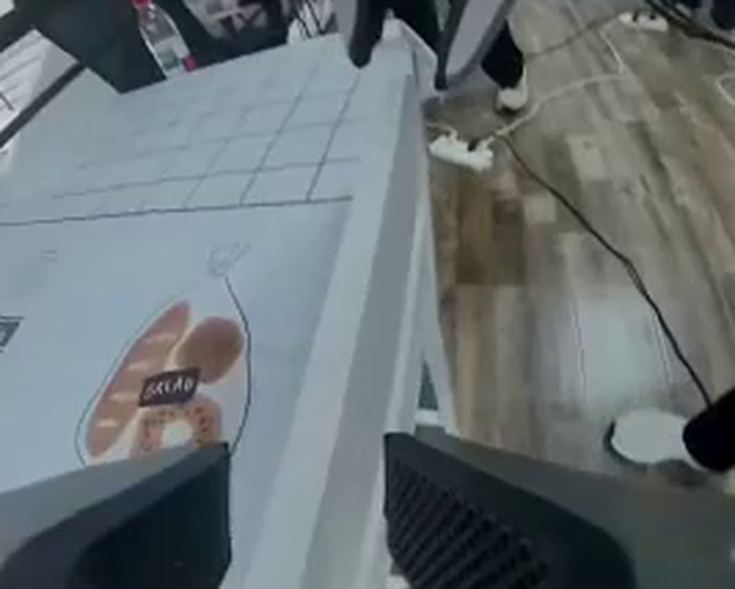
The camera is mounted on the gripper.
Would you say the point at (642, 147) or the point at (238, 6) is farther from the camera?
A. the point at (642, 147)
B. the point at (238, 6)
A
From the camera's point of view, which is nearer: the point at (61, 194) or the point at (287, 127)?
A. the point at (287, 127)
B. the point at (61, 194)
A
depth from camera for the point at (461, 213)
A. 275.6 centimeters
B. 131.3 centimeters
B
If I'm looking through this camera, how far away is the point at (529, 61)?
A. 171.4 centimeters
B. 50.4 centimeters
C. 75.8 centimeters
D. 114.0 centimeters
A
